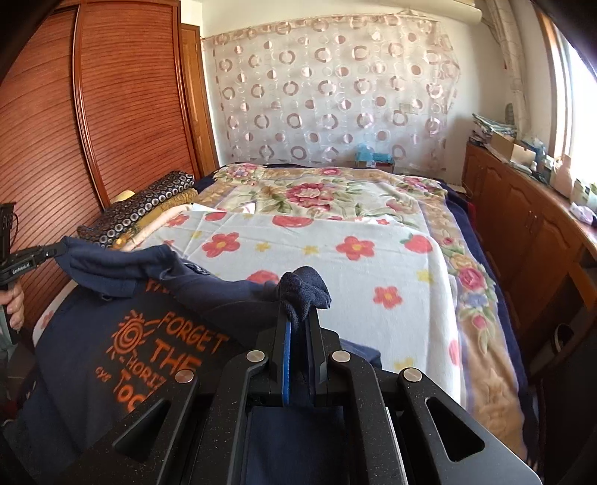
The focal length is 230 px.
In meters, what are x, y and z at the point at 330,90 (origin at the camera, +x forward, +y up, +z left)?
(1.587, 1.402, -0.288)

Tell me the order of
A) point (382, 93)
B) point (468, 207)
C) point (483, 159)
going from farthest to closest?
point (382, 93)
point (483, 159)
point (468, 207)

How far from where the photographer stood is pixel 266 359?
74 mm

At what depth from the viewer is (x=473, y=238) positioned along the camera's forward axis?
0.820 m

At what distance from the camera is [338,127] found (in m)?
1.792

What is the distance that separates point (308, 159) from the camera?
205.6 centimetres

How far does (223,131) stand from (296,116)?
2.626 feet

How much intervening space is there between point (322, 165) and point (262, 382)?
2187 millimetres

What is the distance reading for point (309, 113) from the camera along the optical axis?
177.1cm

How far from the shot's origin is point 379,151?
1810 mm

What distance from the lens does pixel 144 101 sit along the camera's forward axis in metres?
0.791

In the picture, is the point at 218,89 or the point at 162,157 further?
the point at 218,89

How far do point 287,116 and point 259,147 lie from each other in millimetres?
432

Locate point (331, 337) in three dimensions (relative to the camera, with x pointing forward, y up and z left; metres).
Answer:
(0.090, -0.034, -0.014)

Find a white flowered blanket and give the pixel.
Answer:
(336, 261)

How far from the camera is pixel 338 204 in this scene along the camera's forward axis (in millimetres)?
1063

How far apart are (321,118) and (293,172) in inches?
31.52

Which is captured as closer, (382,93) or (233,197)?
(233,197)

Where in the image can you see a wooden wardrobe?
(93, 123)

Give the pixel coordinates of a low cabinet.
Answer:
(530,231)
